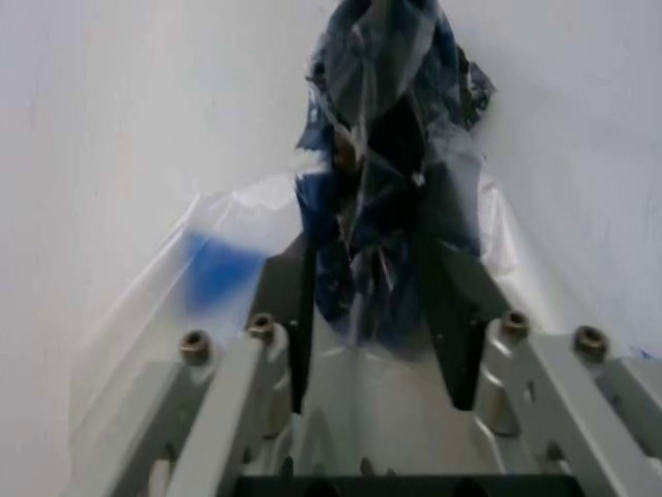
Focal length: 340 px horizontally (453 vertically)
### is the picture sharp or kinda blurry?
a bit soft and blurry

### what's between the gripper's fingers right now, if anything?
there's some bunched-up dark blue and clear plastic between the fingers.

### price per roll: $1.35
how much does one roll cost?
one roll costs $1.35.

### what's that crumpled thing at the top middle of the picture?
it looks like crumpled plastic, dark blue and partly see-through.

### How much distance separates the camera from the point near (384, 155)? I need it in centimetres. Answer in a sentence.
I'd say 11.4 cm.

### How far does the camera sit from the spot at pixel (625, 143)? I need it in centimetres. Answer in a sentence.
The camera is 13.4 cm from the spot at pixel (625, 143).

